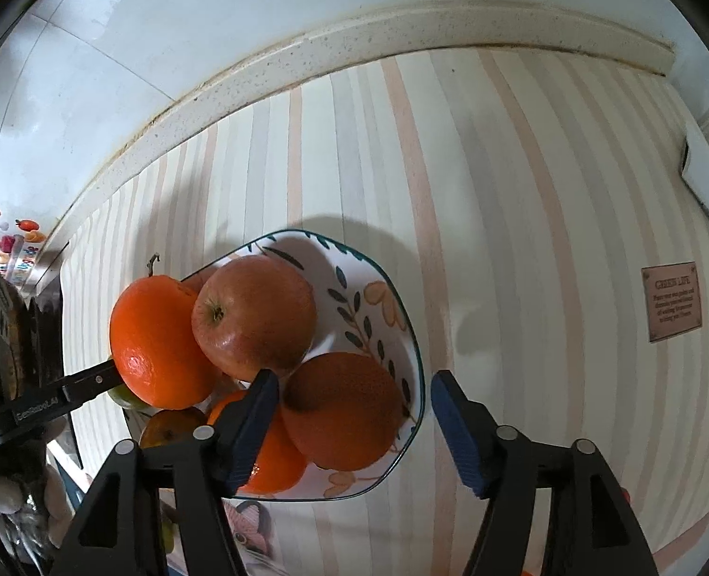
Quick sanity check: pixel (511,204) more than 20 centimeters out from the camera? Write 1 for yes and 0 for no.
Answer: 0
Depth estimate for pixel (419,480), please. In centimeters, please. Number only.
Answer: 14.6
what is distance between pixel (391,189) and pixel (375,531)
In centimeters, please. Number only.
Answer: 23.0
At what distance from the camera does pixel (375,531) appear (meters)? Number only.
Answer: 0.147
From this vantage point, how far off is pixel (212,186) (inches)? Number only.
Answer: 8.9
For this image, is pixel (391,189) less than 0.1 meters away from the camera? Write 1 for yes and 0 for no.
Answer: 0
